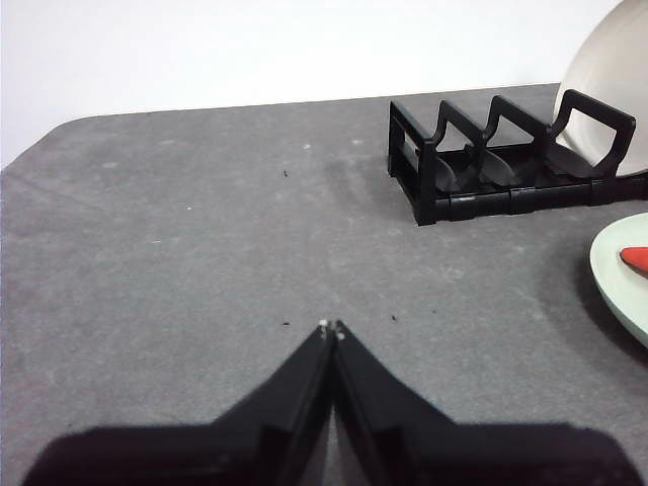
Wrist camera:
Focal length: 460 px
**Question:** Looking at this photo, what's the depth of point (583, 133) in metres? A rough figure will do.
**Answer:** 0.48

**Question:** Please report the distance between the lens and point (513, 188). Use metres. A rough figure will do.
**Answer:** 0.41

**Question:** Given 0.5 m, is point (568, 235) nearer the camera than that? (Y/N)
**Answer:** Y

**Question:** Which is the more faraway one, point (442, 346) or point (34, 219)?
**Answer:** point (34, 219)

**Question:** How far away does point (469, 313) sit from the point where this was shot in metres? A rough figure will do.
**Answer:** 0.31

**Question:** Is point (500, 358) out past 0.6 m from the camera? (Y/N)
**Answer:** N

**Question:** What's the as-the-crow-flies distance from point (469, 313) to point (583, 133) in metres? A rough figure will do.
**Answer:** 0.29

